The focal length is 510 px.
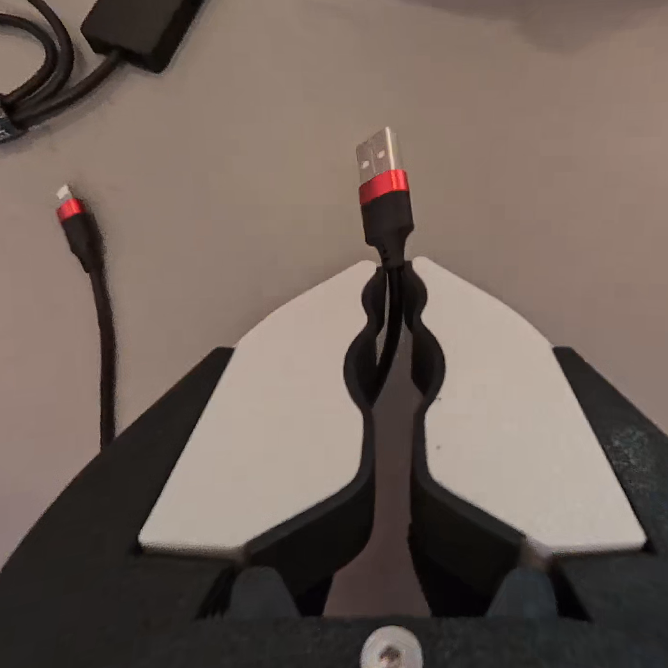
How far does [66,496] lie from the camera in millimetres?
75

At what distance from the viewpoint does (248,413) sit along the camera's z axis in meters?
0.085

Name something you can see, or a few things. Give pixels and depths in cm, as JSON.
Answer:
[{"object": "red-collared USB plug", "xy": [382, 178], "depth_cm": 12.3}, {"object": "table", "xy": [516, 115], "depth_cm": 19.3}]

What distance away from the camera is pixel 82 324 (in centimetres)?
19.3

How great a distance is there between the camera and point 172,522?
0.070m

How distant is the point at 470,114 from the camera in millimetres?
195

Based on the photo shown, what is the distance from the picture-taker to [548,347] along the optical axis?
0.091 meters

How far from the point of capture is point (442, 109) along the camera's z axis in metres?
0.197

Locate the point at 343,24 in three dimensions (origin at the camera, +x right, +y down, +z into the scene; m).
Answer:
(0.006, -0.130, 0.209)

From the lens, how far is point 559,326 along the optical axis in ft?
0.578
